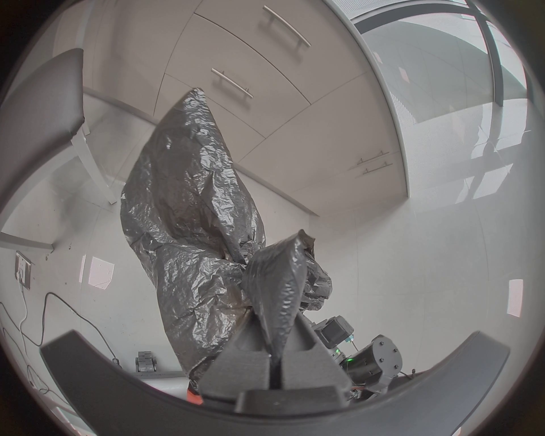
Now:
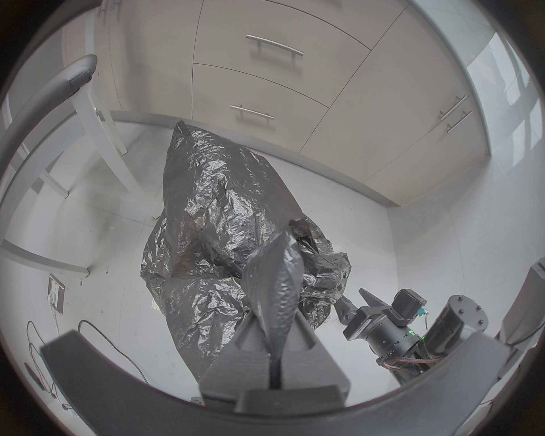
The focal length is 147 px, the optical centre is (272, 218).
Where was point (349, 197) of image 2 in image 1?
[276, 202]
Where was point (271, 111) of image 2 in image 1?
[220, 128]
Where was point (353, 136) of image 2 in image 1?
[282, 160]
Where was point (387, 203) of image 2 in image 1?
[310, 212]
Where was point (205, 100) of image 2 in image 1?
[167, 104]
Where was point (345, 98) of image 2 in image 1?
[280, 134]
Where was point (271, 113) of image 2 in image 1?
[220, 129]
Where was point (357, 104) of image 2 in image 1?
[289, 140]
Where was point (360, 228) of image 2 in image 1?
[278, 229]
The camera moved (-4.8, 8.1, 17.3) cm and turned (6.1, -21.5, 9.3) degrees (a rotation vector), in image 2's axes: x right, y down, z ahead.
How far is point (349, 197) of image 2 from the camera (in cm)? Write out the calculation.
Same point in image 1: (276, 202)
Lens distortion: too large to triangulate
Depth ≈ 75.3 cm
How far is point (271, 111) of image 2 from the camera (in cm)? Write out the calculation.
Same point in image 1: (220, 128)
Lens distortion: too large to triangulate
Depth ≈ 43.3 cm
